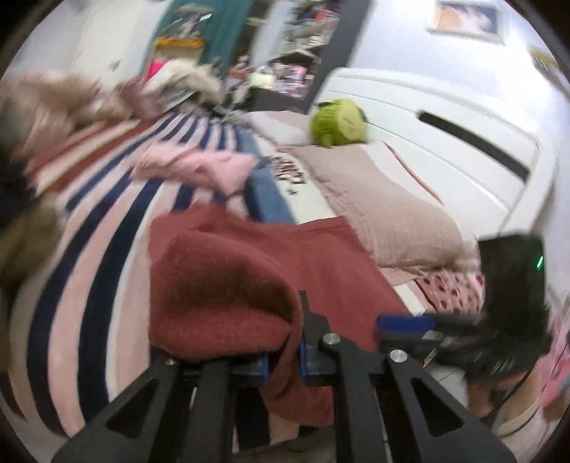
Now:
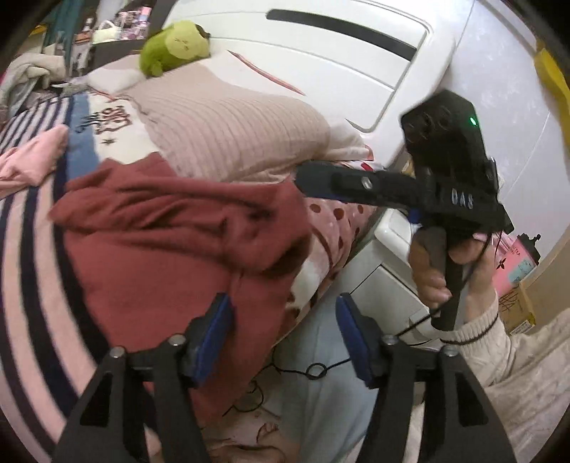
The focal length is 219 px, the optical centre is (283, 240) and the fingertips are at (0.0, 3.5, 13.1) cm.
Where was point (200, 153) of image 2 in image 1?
[380, 238]
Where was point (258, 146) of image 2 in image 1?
[418, 246]
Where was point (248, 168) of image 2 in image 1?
[408, 261]
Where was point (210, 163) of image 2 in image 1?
[386, 248]
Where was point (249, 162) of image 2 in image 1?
[410, 257]
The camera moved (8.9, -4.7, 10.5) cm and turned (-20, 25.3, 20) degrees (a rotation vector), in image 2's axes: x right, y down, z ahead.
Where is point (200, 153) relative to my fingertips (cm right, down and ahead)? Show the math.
Same point in image 1: (380, 238)
Lens distortion: too large to triangulate
Depth: about 26.7 cm
Right of the camera: about -11.3 cm
Down from the camera: about -11.9 cm
Offset = (right, down, depth) - fingertips = (-11.3, -11.9, 26.7) - (0.0, 3.5, 13.1) = (-11.3, -15.4, 13.6) cm
Between the fingers? no
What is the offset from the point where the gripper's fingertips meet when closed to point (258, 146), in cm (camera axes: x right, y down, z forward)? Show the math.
Same point in image 1: (418, 246)
Lens distortion: too large to triangulate
Depth: about 29.6 cm
Right of the camera: about -3.5 cm
Down from the camera: about -13.7 cm
Offset = (right, down, depth) - fingertips = (-3.5, -13.7, 29.6) - (0.0, 3.5, 13.1) = (-3.5, -17.2, 16.5) cm
Between the fingers? no
